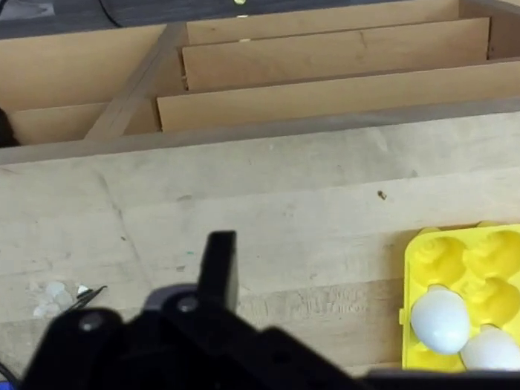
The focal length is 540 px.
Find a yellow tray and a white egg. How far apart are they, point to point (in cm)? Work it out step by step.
Yellow tray: pixel (473, 260), depth ≈ 44.1 cm
White egg: pixel (440, 312), depth ≈ 41.7 cm
Difference across the image ≈ 5.0 cm
Depth difference = 44.1 - 41.7 = 2.4 cm
Straight-line distance = √(difference across the image² + depth difference²) = √(5.0² + 2.4²) = 5.5 cm
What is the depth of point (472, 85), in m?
0.71
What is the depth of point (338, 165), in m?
0.41
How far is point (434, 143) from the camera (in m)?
0.41
